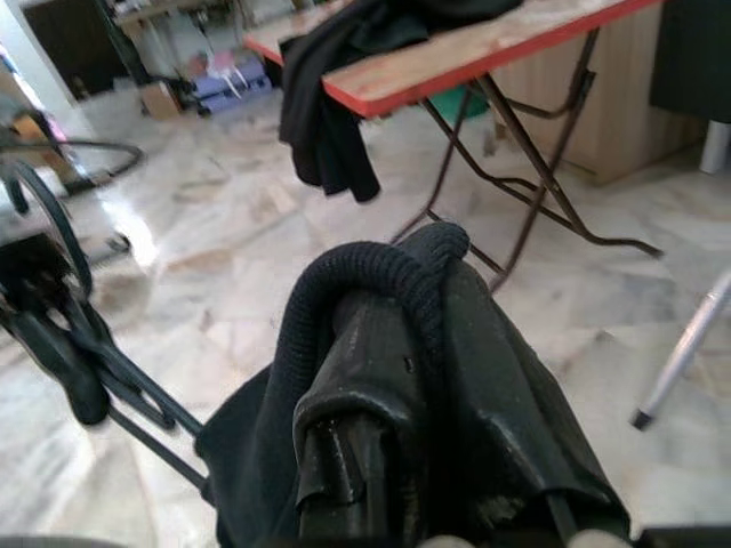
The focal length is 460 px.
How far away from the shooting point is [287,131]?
708 mm

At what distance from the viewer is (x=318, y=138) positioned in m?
0.69

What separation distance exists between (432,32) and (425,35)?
0.03m

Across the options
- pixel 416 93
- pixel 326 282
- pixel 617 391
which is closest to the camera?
pixel 326 282

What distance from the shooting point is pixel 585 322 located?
111.3 centimetres

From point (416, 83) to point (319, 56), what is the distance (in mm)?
201

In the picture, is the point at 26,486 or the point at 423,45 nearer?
the point at 423,45

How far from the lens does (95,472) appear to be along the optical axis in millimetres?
1128

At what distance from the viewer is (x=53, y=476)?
3.776ft

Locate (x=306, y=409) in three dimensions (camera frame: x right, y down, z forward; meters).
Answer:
(-0.010, 0.023, 0.077)

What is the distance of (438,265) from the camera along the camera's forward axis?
78 millimetres

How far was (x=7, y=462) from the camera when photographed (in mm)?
1214

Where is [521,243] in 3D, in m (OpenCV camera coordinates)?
(0.342, -0.056, 0.998)

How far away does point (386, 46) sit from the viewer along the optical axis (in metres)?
0.64

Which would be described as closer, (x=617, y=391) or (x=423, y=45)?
(x=423, y=45)

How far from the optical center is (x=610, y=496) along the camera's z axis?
3.01 inches

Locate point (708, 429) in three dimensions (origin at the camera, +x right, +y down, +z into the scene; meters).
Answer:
(0.649, 0.303, 0.861)

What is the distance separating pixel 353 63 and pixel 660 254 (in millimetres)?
998

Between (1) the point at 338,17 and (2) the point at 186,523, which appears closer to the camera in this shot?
(1) the point at 338,17

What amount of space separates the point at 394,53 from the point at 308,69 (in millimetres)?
124

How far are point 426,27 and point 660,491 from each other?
864mm

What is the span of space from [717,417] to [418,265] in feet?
3.58

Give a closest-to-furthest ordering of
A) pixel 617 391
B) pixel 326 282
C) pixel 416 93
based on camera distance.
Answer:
pixel 326 282, pixel 416 93, pixel 617 391
